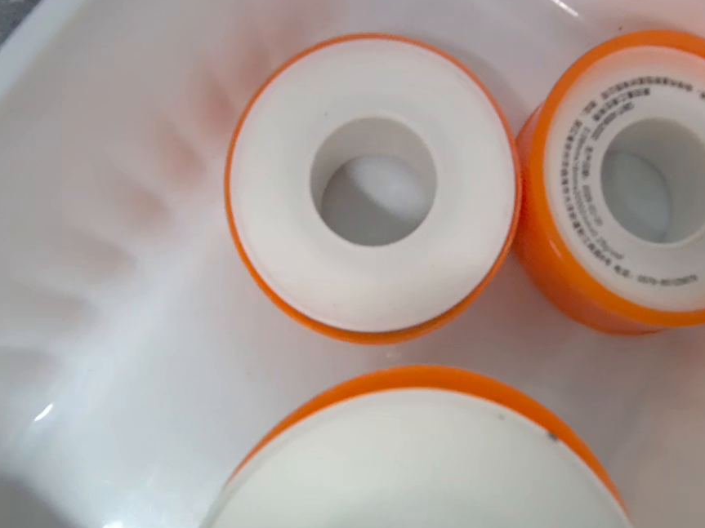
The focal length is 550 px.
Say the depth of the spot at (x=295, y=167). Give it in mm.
around 134 mm
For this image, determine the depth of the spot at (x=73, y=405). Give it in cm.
around 15.3 cm
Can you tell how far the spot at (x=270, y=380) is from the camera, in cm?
around 15.2 cm
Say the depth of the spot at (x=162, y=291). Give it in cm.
around 15.7 cm
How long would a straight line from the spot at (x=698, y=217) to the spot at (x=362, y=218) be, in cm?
around 9.0 cm
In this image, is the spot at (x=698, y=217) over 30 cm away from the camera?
no
